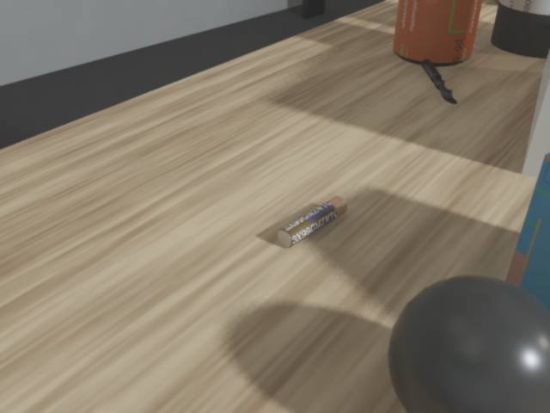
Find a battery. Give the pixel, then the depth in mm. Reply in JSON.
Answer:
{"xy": [312, 221], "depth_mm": 278}

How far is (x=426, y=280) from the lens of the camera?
0.832 feet

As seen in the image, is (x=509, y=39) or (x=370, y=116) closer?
(x=370, y=116)

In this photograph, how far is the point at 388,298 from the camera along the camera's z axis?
0.244 metres

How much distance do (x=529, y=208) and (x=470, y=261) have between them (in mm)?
56

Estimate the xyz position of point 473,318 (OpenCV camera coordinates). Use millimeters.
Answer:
(58, 33, 158)

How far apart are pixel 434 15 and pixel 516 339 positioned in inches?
15.08

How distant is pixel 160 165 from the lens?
1.128ft

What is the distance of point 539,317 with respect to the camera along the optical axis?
16.0 centimetres

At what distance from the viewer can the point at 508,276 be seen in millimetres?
237

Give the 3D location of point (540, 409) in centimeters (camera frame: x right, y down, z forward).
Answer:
(7.5, 5.7, 15.2)

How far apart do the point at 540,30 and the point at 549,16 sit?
1.3 centimetres

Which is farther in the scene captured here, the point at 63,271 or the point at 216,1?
the point at 216,1

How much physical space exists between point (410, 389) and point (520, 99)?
0.341 metres

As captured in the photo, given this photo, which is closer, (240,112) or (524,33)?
(240,112)

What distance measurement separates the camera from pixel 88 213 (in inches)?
11.78

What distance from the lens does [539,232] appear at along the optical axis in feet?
0.710

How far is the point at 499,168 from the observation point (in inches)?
13.46
